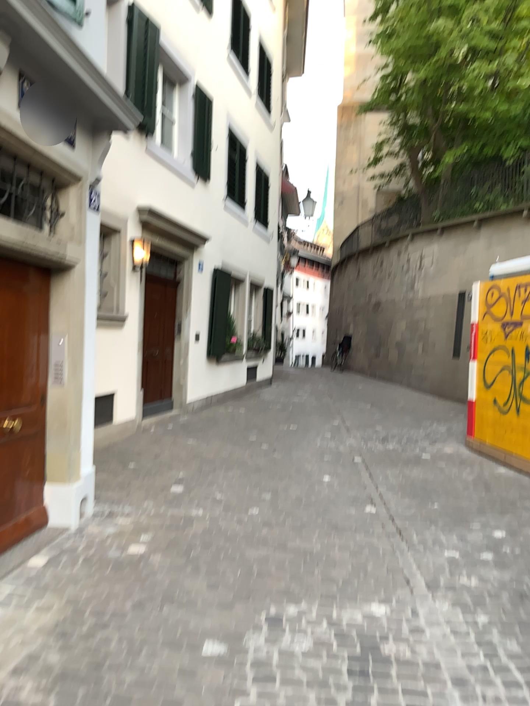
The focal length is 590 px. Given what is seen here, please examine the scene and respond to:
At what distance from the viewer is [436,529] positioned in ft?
14.9

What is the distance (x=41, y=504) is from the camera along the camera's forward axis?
4090 mm

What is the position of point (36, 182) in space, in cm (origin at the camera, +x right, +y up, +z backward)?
(-145, 107, -372)

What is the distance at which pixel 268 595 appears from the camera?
10.9ft

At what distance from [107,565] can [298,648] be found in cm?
137

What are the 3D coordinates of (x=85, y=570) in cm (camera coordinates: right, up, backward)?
(-107, -130, -350)

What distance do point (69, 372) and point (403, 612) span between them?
105 inches

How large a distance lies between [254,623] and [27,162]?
2971 millimetres

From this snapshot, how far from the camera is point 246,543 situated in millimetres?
4090

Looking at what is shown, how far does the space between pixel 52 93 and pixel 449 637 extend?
3804 mm

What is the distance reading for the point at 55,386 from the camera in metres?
4.13

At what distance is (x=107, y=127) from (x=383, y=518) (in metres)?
3.66

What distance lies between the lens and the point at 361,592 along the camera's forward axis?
11.3ft

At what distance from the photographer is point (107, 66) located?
494 cm

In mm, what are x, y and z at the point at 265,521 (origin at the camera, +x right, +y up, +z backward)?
(-9, -1318, -4562)

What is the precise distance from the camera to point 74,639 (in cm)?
276

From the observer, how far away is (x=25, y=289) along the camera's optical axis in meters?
3.78
